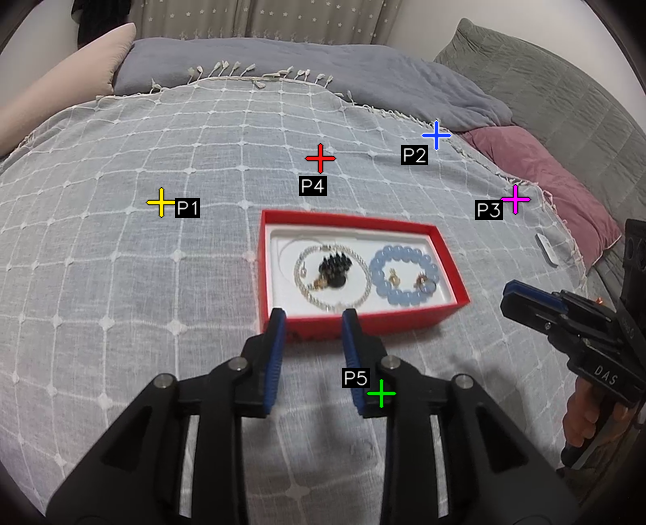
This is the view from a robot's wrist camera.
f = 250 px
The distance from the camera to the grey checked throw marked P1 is 24.6 centimetres.
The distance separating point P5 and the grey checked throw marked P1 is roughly 28.5 centimetres.
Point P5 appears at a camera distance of 6.5 centimetres.
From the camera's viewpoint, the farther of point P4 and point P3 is point P3.
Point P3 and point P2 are 30.6 centimetres apart.
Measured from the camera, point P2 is 61.9 centimetres away.
